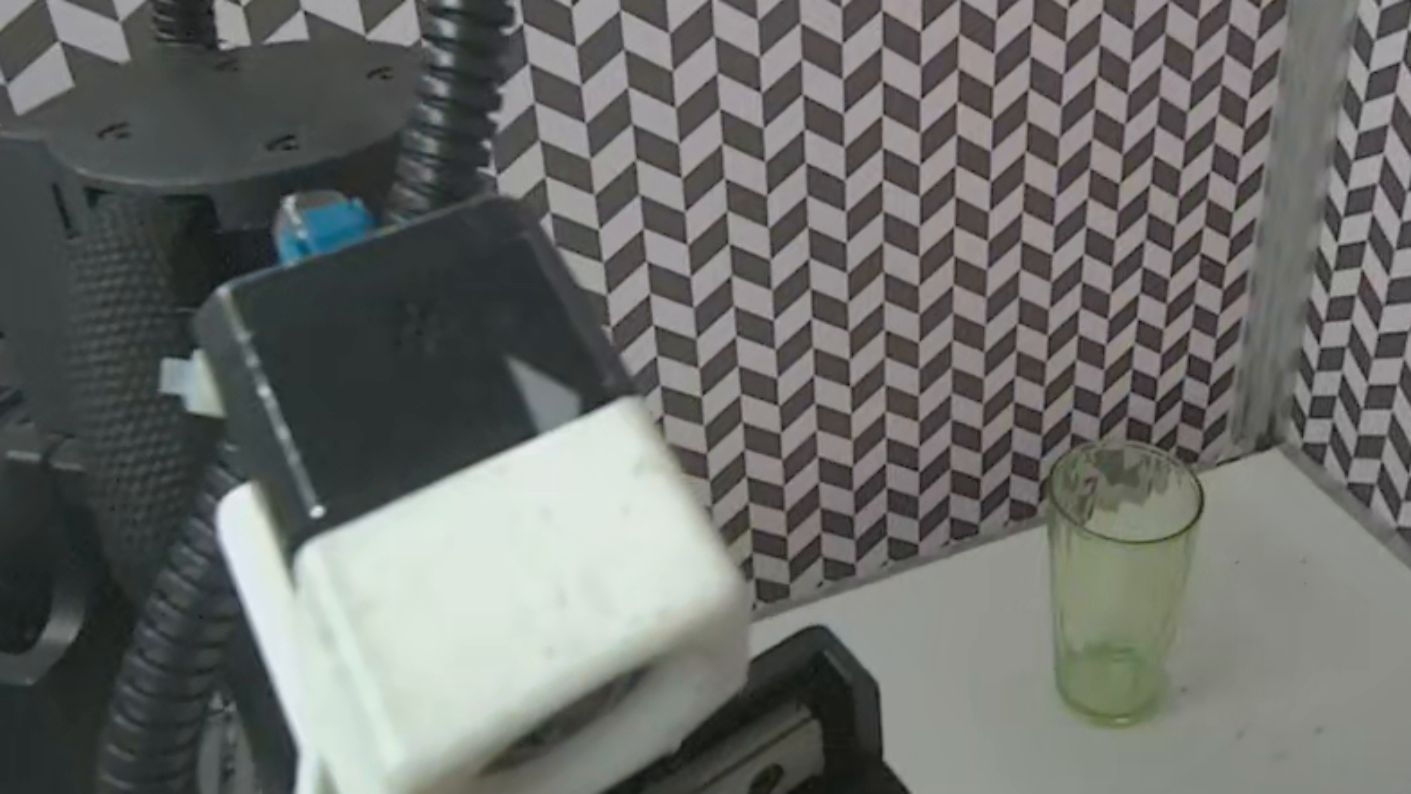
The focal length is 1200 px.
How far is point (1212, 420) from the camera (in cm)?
90.0
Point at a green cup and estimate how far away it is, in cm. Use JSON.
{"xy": [1116, 497], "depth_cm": 70.3}
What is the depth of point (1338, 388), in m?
0.82
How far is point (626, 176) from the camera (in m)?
0.64
